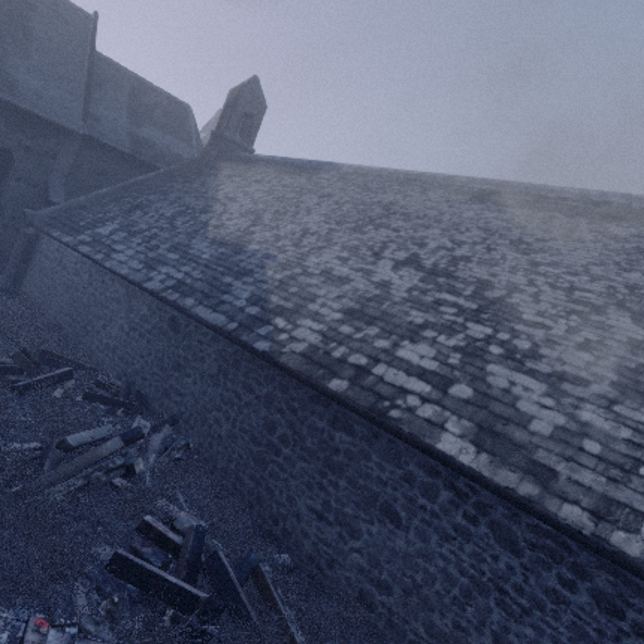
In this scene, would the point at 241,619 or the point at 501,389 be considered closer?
the point at 241,619

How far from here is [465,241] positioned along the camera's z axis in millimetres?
11164

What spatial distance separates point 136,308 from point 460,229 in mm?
8725

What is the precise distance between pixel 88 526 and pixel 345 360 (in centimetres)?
429

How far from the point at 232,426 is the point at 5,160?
1803 cm

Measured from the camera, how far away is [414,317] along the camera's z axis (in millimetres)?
8927

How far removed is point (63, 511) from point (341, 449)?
389cm

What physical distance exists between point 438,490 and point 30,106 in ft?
72.1

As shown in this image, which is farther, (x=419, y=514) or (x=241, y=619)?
(x=419, y=514)

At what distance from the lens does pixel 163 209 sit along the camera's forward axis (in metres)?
17.8

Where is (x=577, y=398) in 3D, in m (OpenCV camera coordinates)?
(3.61, 1.05, 6.60)

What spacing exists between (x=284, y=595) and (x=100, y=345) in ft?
31.4

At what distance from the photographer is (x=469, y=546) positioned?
616 centimetres

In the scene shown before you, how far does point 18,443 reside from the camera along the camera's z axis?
8.83 m

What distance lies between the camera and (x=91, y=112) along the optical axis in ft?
73.6

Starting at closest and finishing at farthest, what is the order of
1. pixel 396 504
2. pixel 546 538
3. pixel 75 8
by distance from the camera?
pixel 546 538, pixel 396 504, pixel 75 8

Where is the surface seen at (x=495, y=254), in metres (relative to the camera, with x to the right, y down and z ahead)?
(3.92, -1.53, 10.37)

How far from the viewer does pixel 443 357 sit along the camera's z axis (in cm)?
785

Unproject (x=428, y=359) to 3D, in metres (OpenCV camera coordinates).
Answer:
(1.78, 0.59, 7.91)

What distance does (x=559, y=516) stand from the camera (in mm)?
5328

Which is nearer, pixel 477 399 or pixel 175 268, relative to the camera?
pixel 477 399

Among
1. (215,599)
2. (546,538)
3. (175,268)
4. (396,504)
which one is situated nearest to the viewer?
(546,538)

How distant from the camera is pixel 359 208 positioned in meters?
14.2
